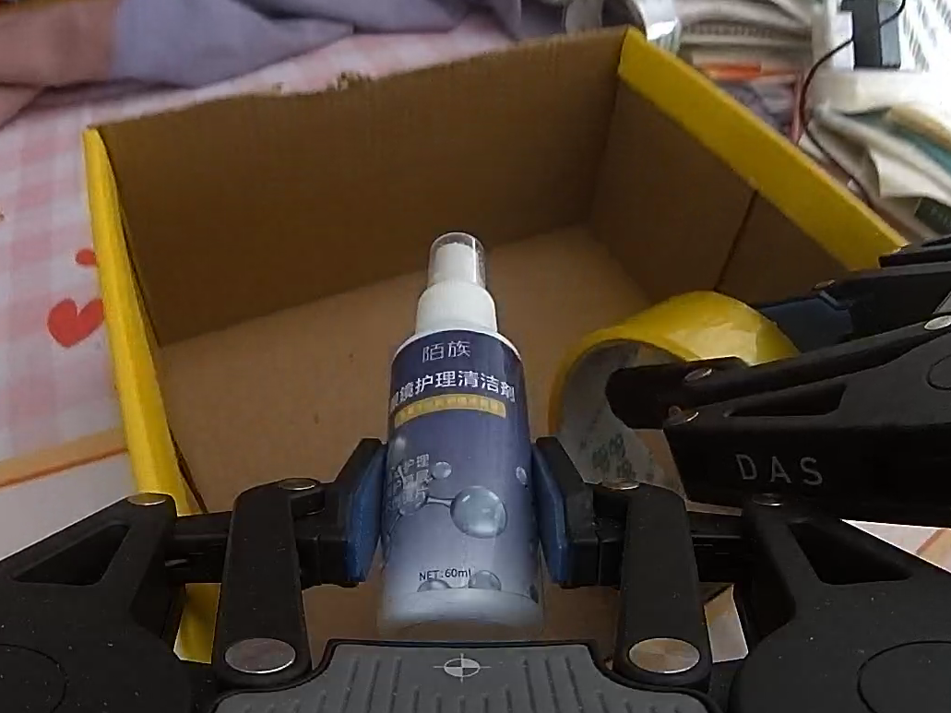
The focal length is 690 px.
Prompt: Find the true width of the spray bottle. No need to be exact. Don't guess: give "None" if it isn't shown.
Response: 3 cm.

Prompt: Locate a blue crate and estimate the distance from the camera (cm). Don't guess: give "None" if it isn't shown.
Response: None

